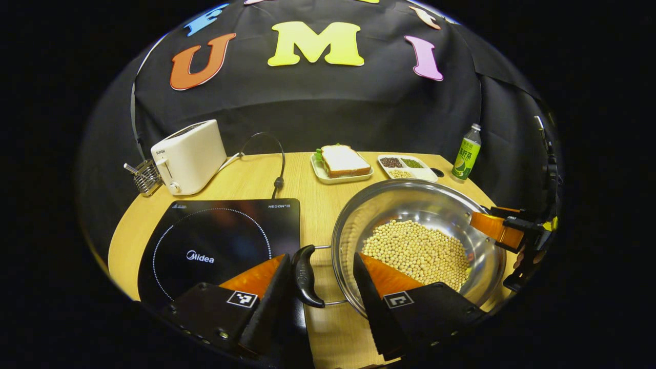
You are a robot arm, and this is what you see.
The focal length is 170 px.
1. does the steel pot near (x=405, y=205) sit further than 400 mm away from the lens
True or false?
false
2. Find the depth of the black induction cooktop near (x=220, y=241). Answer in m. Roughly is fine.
~0.17 m
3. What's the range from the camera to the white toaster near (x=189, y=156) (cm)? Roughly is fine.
~26 cm
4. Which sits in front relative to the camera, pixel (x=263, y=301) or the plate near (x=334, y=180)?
pixel (x=263, y=301)
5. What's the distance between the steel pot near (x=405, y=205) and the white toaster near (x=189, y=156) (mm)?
~443 mm
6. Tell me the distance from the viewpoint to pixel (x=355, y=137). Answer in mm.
~566 mm
